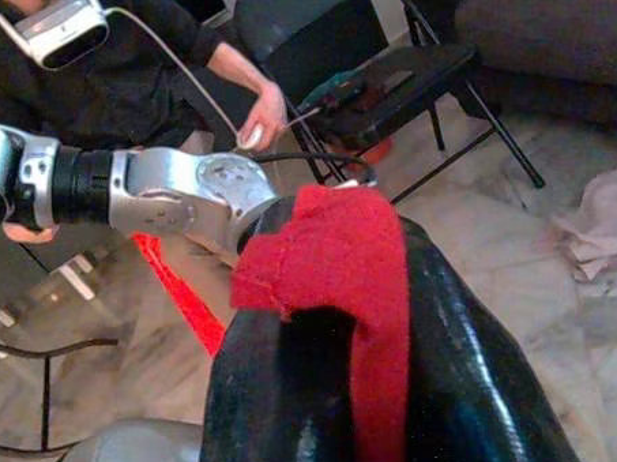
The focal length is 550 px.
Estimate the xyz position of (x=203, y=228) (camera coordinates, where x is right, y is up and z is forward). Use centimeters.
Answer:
(-7.4, 0.2, 38.7)

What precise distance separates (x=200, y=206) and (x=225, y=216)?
0.02m

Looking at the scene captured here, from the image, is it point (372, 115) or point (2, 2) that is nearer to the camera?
point (2, 2)

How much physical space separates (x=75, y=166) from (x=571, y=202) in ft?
3.68

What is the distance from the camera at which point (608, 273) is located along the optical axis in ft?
3.47

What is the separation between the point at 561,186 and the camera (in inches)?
50.00

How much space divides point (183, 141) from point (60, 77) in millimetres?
261

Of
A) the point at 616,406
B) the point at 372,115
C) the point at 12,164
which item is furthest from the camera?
the point at 372,115

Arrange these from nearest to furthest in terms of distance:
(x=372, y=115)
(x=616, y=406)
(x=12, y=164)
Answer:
1. (x=12, y=164)
2. (x=616, y=406)
3. (x=372, y=115)

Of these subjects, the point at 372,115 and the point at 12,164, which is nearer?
the point at 12,164

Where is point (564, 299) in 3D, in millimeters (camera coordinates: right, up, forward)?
(489, -130, 1064)

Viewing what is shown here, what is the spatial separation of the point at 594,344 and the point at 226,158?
0.85 meters

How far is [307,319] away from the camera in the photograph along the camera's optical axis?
0.06 meters

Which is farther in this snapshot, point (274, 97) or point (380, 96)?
point (380, 96)

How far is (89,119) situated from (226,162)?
2.575 feet

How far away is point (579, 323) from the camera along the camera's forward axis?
3.343 ft

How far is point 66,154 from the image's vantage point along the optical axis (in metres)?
0.38

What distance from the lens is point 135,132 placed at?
43.30 inches

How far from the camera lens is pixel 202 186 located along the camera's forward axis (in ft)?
1.23

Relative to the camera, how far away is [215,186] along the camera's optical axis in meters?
0.38

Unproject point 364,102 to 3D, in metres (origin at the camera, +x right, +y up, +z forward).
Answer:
(0.124, 0.287, 1.233)

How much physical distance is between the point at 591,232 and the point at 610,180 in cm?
15.3

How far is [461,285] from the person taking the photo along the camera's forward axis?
7.1 centimetres
